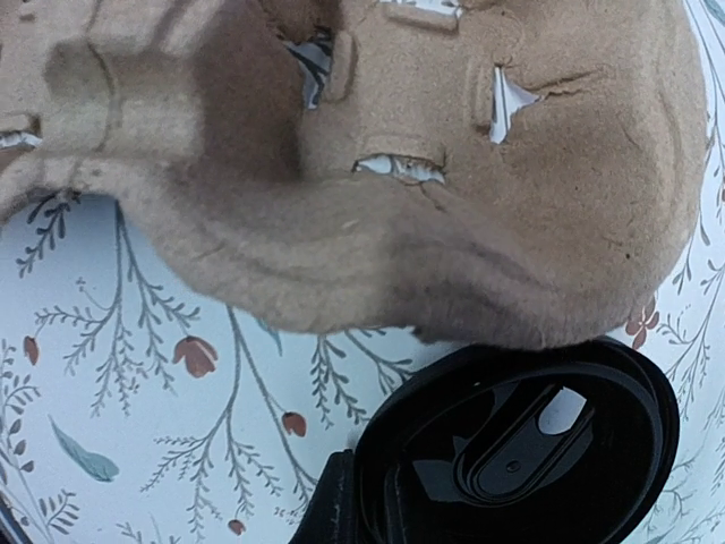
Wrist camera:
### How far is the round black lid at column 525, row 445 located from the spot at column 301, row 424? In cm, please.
6.2 centimetres.

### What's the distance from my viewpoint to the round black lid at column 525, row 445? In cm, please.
9.2 centimetres.

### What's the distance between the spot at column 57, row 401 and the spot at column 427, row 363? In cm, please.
11.3 centimetres.

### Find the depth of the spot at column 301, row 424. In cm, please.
9.9 centimetres.

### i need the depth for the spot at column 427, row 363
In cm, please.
10.0 centimetres.

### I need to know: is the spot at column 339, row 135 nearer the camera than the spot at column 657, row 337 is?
Yes.

